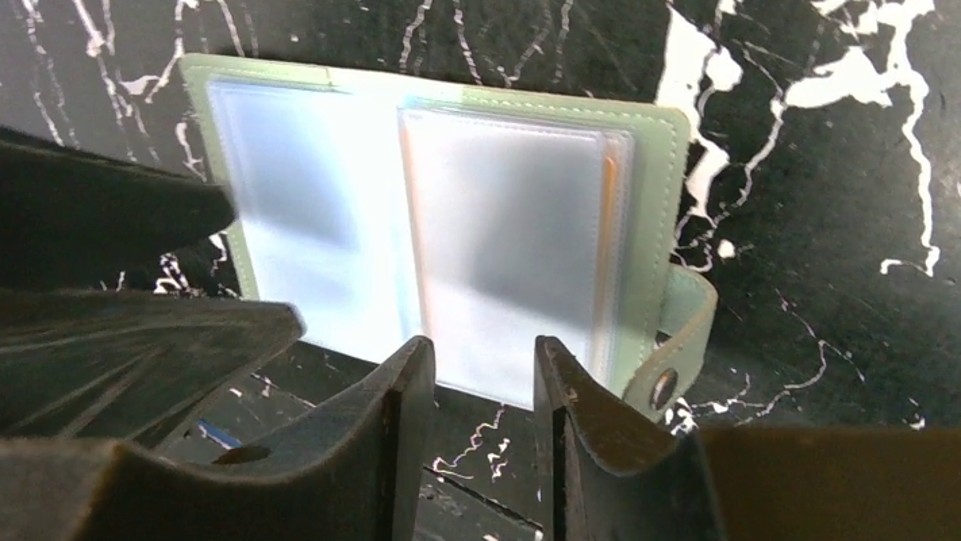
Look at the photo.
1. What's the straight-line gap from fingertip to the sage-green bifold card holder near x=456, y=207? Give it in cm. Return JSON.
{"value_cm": 4.6}
